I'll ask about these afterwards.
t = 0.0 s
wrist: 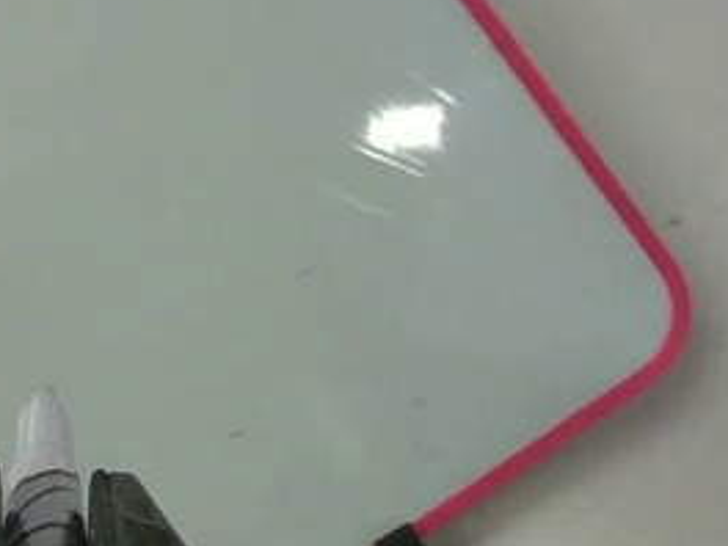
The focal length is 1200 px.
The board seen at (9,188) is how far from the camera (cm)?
35.9 cm.
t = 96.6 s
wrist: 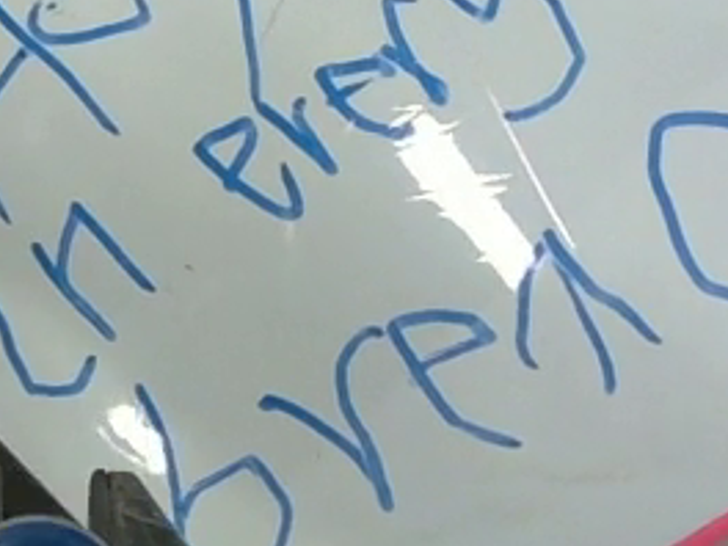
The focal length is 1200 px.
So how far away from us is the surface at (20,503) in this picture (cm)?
15.6 cm.
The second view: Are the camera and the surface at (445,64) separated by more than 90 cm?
No.
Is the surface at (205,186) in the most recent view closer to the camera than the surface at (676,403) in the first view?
Yes.
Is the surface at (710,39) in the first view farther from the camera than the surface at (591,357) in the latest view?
Yes.
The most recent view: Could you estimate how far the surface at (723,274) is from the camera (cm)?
36.5 cm.
